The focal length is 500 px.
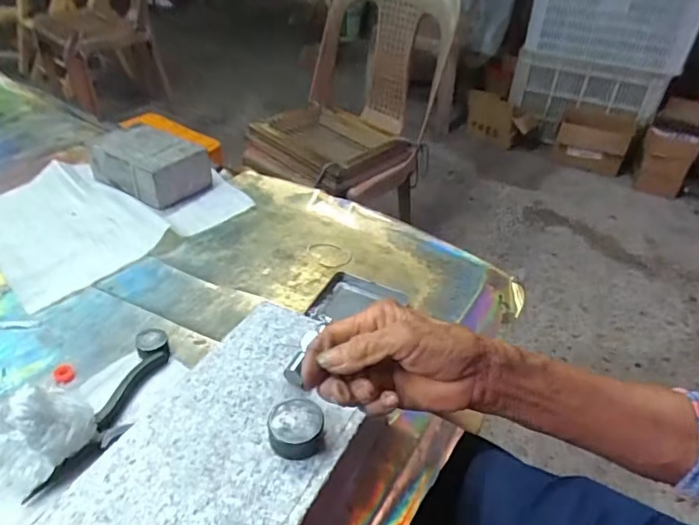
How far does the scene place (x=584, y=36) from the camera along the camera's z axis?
1.946 m

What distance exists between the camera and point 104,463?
0.339m

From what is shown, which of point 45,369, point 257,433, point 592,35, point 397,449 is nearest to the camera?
point 257,433

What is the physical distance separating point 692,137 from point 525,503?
1949 millimetres

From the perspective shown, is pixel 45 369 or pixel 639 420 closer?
pixel 639 420

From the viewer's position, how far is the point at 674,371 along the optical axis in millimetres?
1262

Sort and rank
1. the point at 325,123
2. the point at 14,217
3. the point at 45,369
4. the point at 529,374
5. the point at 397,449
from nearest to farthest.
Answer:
the point at 529,374 → the point at 397,449 → the point at 45,369 → the point at 14,217 → the point at 325,123

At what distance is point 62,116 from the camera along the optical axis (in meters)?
1.089

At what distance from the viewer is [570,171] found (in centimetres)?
208.5

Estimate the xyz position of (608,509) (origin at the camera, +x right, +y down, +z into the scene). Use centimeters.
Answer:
(23.2, 22.0, 44.9)

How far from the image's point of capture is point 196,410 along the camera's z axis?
37.5 cm

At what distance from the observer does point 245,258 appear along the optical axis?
66.5 cm

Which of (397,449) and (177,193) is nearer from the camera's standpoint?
(397,449)

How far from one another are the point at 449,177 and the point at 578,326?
2.680ft

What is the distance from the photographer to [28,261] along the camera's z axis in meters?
0.648

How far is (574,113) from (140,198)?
6.162 feet

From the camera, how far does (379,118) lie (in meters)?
1.475

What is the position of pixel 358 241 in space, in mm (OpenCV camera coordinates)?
(12, -29, 692)

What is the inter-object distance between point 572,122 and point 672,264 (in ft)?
2.510

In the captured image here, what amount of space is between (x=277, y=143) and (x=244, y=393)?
3.713ft

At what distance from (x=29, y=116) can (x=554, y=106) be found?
1920 mm

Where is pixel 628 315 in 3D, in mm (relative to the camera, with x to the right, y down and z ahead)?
(771, 148, 1389)

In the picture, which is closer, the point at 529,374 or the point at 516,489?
the point at 529,374
